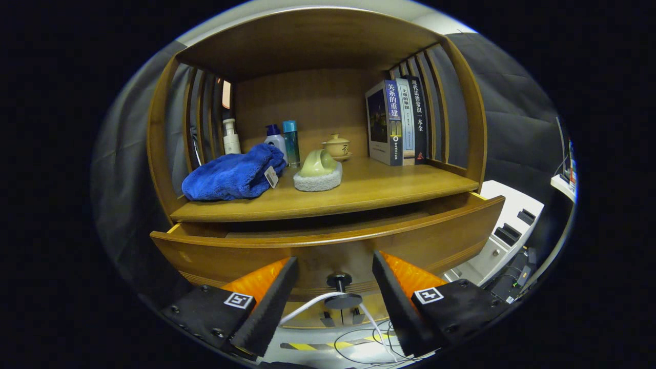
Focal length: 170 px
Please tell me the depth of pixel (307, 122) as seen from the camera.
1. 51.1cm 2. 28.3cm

1

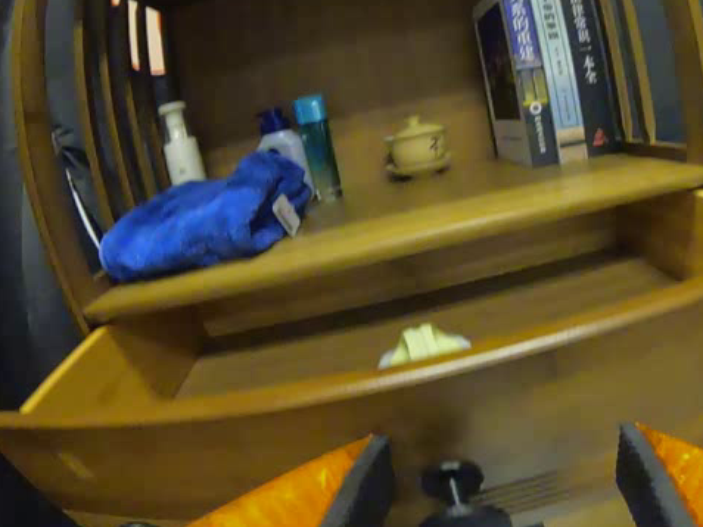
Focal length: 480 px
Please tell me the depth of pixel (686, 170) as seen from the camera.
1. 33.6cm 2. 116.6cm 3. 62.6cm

1

